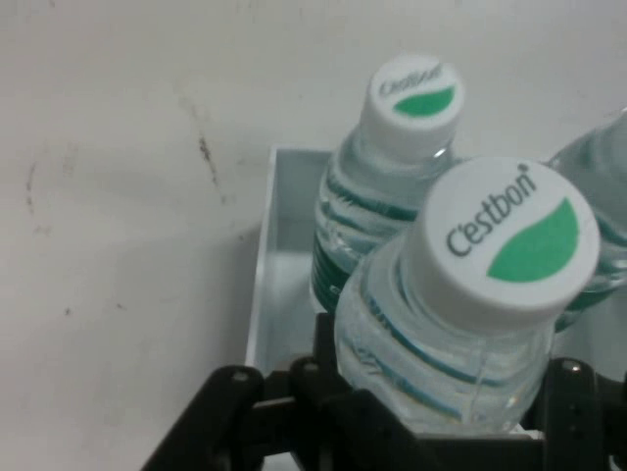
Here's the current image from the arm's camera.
lens-to-box wall at column 259, row 294 distance - 0.283m
distance between the surface at column 227, row 119 and the surface at column 292, row 142 - 0.050m
